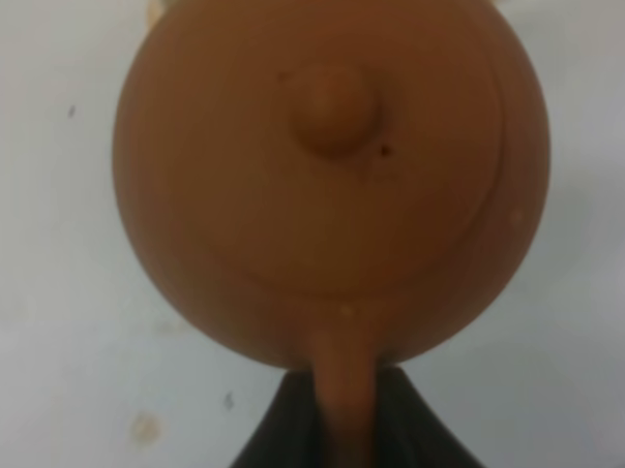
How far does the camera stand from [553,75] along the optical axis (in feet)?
0.869

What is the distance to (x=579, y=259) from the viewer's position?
0.854ft

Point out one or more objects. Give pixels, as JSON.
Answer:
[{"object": "little knob", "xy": [335, 113]}]

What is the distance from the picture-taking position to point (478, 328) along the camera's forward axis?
0.256 metres

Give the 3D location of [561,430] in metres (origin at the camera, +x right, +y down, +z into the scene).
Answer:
(0.100, 0.079, 0.255)

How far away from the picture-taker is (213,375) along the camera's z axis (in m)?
0.250

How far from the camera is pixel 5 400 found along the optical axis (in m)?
0.248

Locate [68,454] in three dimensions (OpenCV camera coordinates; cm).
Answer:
(-9.4, 8.5, 24.6)

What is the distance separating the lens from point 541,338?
0.846ft

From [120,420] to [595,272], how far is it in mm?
200

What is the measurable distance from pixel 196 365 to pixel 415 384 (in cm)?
8.8

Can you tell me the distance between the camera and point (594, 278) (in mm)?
260

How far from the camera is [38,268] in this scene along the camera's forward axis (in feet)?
0.827

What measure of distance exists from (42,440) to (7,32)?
0.536 feet

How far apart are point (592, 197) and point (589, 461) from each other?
0.351 ft
